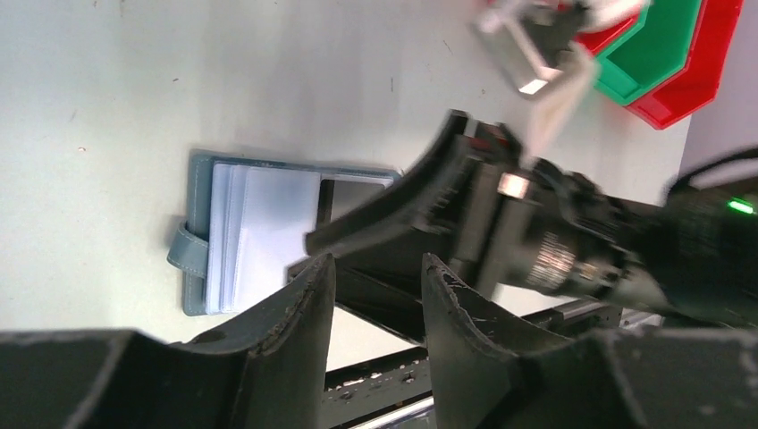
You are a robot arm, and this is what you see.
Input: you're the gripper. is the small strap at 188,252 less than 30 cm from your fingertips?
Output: yes
